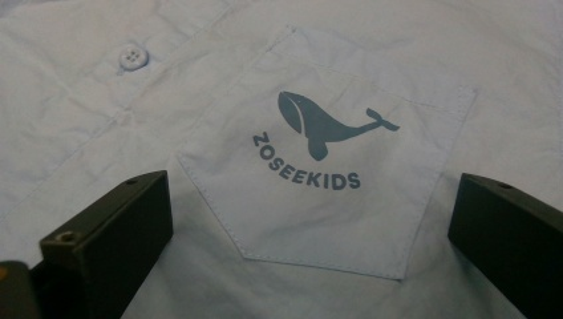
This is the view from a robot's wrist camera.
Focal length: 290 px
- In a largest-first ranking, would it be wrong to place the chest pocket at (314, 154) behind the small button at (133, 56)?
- yes
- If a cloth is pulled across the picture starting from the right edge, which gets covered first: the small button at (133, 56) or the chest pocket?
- the chest pocket
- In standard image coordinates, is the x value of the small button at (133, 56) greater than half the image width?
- no
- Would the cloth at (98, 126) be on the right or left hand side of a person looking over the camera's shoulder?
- left
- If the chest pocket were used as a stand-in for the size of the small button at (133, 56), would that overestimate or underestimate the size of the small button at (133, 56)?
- overestimate
